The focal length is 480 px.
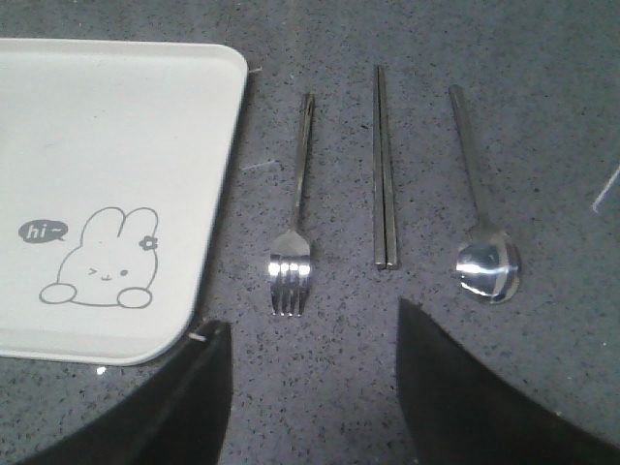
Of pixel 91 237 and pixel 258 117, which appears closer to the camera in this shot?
pixel 91 237

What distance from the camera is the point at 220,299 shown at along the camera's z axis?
0.282 metres

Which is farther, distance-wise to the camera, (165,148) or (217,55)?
(217,55)

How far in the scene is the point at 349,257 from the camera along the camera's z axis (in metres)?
0.295

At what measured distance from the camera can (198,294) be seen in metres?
0.276

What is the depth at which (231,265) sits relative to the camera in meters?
0.294

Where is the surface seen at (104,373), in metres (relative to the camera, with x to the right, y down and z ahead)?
(-0.110, 0.082, 0.261)

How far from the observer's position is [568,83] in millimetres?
374

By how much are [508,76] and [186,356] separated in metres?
0.370

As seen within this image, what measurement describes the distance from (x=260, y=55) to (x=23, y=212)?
0.718ft

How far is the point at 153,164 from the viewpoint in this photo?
340 millimetres

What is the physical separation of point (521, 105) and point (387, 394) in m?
0.243

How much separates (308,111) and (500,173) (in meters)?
0.145

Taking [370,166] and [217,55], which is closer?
[370,166]

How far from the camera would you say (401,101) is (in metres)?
0.370

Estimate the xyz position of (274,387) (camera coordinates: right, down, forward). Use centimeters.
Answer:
(-1.7, 8.8, 25.3)

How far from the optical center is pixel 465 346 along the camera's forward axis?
0.860 ft

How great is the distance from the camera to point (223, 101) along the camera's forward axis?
1.226ft

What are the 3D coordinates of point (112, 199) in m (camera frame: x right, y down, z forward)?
(-0.131, -0.015, 0.324)

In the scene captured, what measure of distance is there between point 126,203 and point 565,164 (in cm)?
30.0

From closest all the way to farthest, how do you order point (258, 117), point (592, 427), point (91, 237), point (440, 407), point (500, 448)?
point (500, 448) < point (440, 407) < point (592, 427) < point (91, 237) < point (258, 117)

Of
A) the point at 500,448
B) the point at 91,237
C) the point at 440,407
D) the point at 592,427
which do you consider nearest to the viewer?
the point at 500,448

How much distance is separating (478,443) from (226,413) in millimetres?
59
